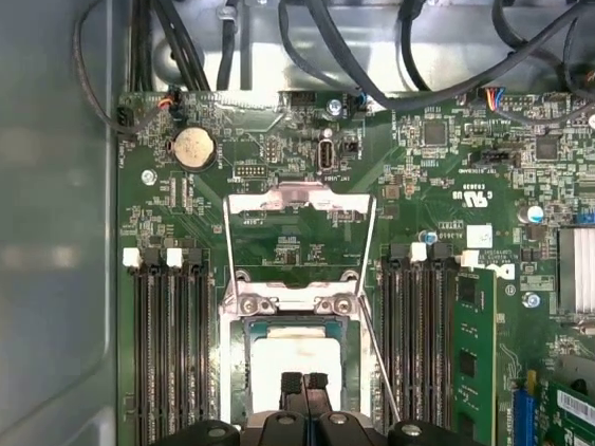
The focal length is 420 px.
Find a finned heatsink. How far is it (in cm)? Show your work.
Pixel: (590, 249)
Opposite edges: (590, 228), (590, 314)
Span in the image = 314 − 228 = 86 px
Actual span ≈ 4.2 cm
Depth = focal length × actual span / span in the image = 420 × 4.2 / 86 = 20.5 cm
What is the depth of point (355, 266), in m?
0.212
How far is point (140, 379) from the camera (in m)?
0.208
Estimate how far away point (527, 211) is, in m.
0.206
